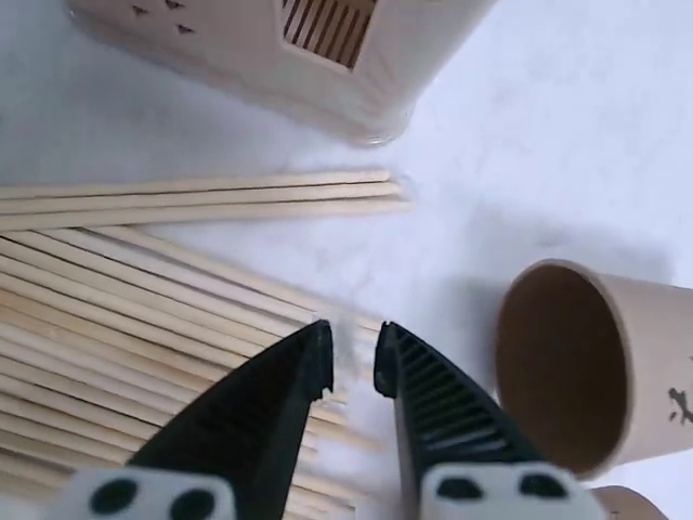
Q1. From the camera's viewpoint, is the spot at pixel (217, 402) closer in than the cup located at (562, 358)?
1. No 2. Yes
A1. 2

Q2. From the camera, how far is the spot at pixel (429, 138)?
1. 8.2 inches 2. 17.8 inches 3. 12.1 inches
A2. 1

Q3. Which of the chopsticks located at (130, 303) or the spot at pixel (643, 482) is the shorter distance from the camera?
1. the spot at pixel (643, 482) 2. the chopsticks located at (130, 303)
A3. 2

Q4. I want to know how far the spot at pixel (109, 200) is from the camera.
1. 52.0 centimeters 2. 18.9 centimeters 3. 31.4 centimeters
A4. 2

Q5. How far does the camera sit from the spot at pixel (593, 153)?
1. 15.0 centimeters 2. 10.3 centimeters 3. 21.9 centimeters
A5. 3

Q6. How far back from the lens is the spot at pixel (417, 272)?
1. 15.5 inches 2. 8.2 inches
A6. 2

